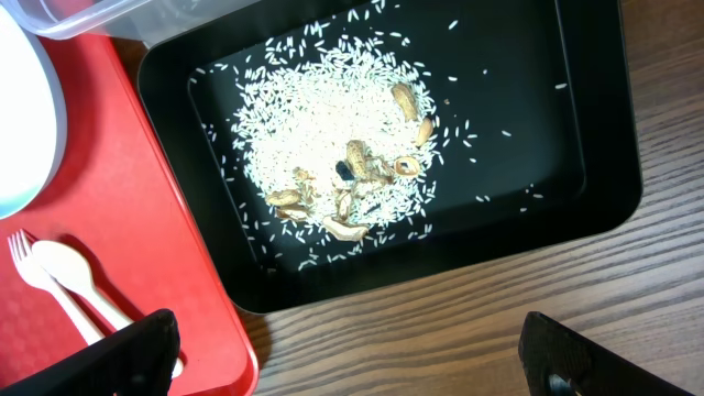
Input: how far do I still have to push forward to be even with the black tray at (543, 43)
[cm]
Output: 17.1
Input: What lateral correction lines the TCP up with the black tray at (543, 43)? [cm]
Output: right: 12.2
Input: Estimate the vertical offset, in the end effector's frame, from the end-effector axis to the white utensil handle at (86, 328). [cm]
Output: down: 16.1
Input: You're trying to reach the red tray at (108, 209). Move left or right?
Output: left
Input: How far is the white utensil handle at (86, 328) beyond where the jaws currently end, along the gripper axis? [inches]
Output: 6.3
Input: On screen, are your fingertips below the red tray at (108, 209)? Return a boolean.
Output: True
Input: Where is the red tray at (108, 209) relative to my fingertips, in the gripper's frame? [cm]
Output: left: 19.4, then down: 5.5, then forward: 18.1
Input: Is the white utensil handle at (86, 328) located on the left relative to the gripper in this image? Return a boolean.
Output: True
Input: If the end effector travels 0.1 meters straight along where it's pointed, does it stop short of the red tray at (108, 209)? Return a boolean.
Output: True
